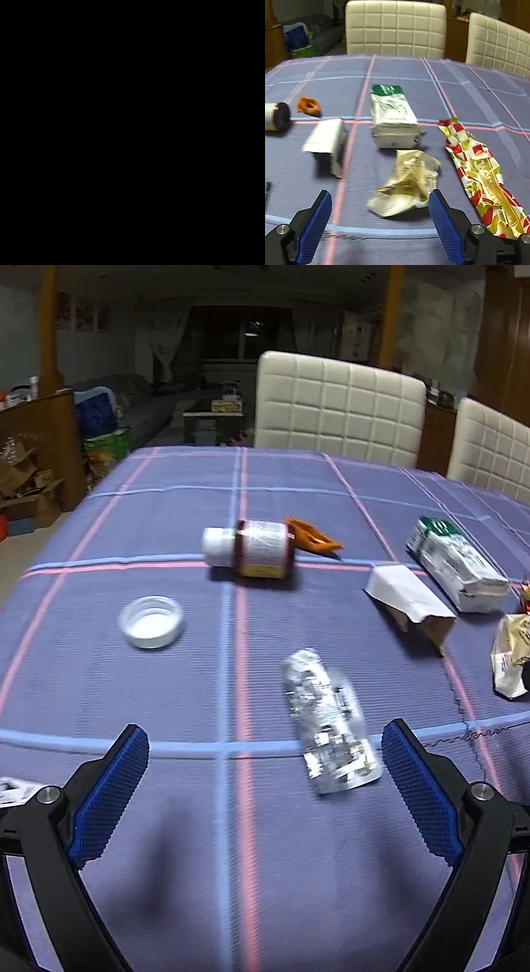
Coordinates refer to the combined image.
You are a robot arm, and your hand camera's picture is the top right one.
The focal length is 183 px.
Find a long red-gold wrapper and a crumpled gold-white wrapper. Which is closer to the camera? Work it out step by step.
Long red-gold wrapper: pixel (484, 173), depth ~ 18.9 cm
Crumpled gold-white wrapper: pixel (407, 187), depth ~ 16.0 cm
Compare the depths: 16.0 < 18.9
Answer: crumpled gold-white wrapper
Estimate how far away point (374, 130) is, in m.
0.207
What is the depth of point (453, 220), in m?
0.079
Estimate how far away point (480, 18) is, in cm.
51.2
